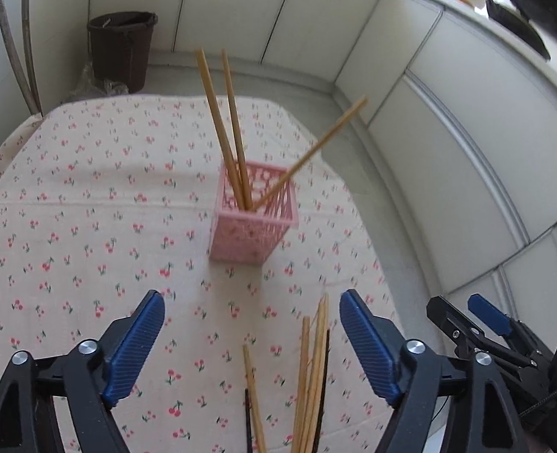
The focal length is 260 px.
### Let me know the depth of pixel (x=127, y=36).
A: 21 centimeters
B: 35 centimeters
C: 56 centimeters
C: 56 centimeters

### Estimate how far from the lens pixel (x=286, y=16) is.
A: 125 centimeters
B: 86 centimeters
B: 86 centimeters

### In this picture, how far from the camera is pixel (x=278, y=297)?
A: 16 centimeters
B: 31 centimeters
B: 31 centimeters

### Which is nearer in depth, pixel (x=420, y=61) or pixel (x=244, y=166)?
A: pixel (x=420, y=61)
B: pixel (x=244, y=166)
B: pixel (x=244, y=166)

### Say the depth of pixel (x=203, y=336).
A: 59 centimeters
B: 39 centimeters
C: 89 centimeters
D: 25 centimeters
D: 25 centimeters

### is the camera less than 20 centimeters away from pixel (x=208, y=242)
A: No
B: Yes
A: No

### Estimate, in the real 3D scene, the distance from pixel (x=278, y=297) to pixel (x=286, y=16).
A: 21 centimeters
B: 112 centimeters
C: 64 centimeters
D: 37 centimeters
B: 112 centimeters

